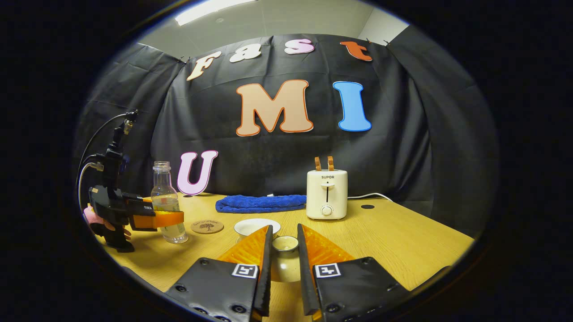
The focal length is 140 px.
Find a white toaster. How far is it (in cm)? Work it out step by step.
Position in the image: (326, 194)
Edges: (306, 194), (347, 194)
Size in the image = 347 - 306 = 41 px
Actual size: about 12.4 cm
Depth = focal length * actual size / size in the image = 140 * 12.4 / 41 = 42.3 cm
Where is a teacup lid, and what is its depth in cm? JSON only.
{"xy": [285, 244], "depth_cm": 11.2}
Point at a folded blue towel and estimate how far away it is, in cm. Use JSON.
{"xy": [260, 202], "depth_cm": 52.8}
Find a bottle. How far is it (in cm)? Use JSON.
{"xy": [167, 204], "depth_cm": 19.5}
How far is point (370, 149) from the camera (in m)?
0.584
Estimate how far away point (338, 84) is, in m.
0.633
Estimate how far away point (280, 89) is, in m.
0.691
